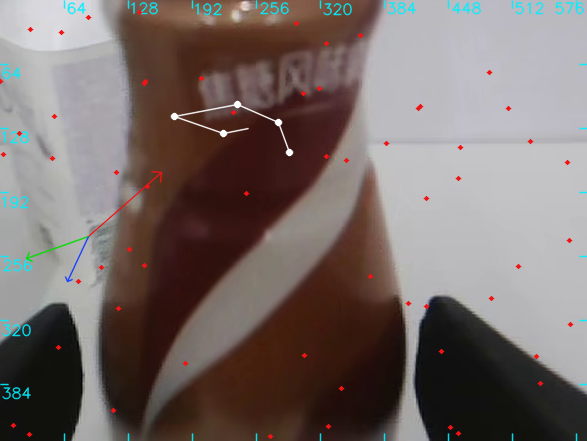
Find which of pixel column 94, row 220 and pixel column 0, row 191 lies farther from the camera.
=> pixel column 0, row 191
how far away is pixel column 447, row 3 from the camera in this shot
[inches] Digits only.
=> 11.8
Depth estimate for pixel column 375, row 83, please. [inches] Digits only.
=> 12.6
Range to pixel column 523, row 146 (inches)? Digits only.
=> 12.9
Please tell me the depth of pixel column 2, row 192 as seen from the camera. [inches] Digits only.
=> 11.6
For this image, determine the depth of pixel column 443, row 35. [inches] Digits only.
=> 12.1
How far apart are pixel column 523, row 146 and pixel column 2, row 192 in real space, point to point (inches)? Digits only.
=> 10.6
